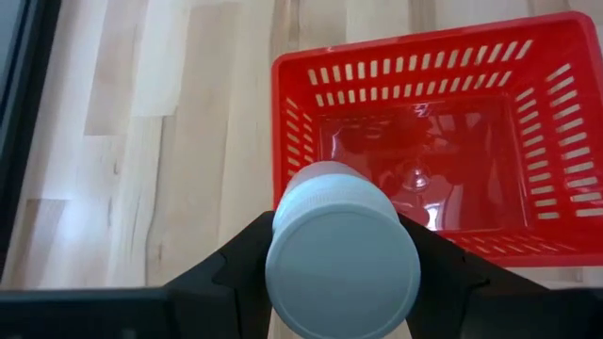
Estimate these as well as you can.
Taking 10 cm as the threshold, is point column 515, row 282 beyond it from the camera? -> no
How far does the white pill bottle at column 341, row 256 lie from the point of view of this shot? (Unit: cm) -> 7.2
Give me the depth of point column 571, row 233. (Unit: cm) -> 15.3
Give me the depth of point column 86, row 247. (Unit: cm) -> 23.5
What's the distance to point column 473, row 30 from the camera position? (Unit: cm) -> 14.7
